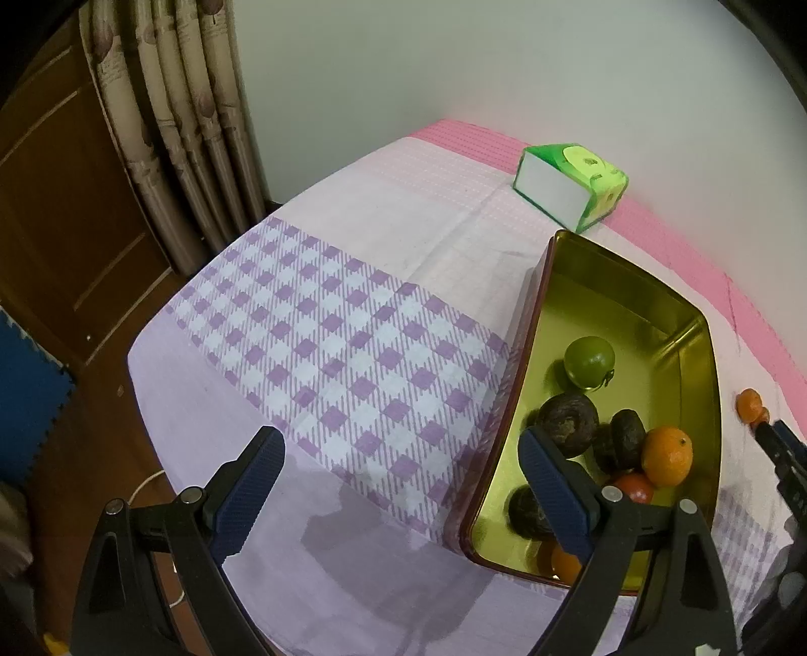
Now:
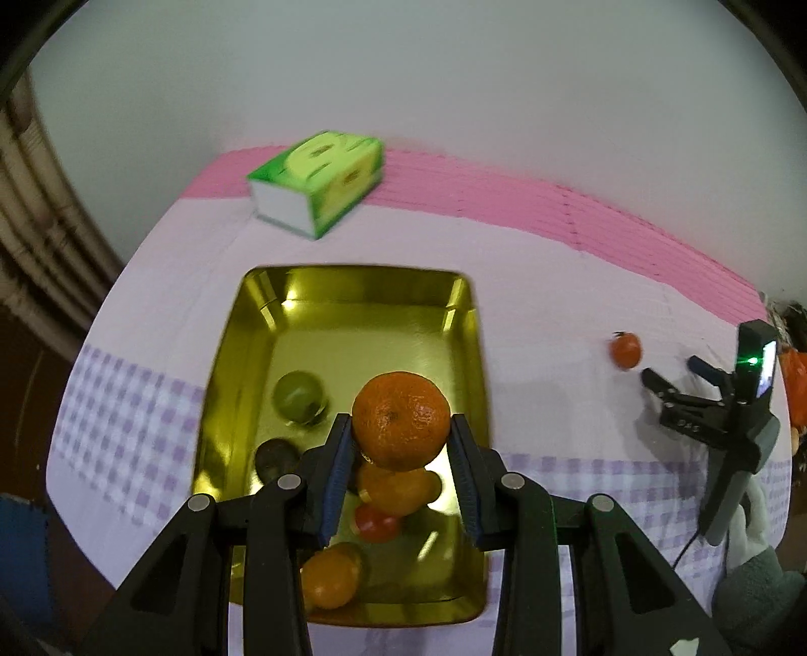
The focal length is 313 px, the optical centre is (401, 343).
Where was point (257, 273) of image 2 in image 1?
[567, 237]
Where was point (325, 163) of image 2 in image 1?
[599, 174]
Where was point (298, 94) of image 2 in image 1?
[548, 100]
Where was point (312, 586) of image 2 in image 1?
hidden
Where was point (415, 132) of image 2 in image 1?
[636, 181]
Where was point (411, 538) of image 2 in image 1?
hidden
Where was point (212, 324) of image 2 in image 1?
[481, 262]
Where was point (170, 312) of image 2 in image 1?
[421, 229]
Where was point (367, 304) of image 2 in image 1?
[623, 308]
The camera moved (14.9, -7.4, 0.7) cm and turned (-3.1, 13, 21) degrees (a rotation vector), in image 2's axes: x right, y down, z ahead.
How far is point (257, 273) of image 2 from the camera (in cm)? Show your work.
Match in image 1: (567, 237)
Lens distortion: too large to triangulate
Depth ~ 21.6 cm
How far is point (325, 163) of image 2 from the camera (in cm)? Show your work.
Match in image 1: (599, 174)
Lens distortion: too large to triangulate
Depth ~ 26.7 cm
